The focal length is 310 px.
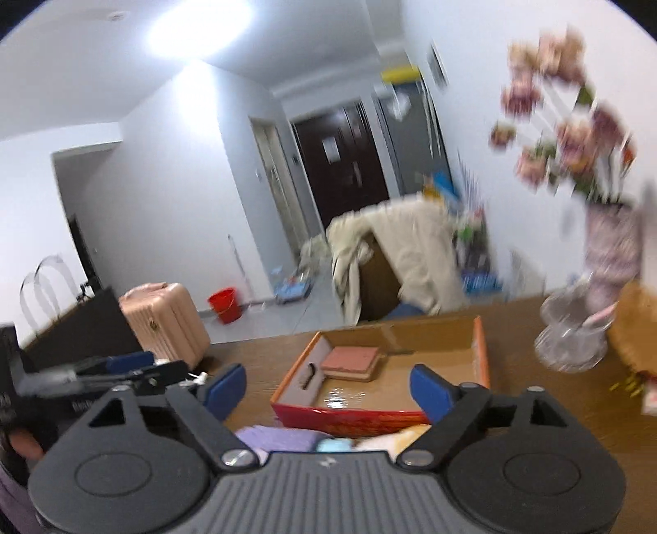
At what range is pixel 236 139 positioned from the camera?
2.77 m

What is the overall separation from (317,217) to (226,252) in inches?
86.11

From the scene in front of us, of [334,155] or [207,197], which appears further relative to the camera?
[334,155]

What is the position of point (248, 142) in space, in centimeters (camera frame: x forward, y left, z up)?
(302.5, 91.4, 172.5)

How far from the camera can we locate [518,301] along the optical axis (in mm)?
627

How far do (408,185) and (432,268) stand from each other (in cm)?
201.2

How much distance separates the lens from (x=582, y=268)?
2.169 ft

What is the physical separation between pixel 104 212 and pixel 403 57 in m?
4.22

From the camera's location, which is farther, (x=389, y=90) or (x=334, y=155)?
(x=334, y=155)

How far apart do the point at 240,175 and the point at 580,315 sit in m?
2.98

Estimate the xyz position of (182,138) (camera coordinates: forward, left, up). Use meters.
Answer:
(2.538, 1.501, 1.608)

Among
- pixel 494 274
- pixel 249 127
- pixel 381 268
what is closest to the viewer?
pixel 381 268

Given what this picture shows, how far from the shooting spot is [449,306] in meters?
1.12

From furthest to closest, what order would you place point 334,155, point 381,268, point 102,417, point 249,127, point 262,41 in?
point 334,155
point 249,127
point 262,41
point 381,268
point 102,417

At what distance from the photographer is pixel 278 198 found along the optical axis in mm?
3730

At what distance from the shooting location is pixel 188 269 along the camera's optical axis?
10.465 feet

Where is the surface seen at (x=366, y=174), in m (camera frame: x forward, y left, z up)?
(4.424, -0.550, 1.880)

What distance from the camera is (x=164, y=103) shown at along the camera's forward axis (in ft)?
7.83

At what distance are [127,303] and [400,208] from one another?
1004 millimetres

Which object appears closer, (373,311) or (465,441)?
(465,441)

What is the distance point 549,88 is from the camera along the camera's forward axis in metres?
0.53

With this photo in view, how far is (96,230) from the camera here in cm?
326.6

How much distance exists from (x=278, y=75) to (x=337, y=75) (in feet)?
2.96
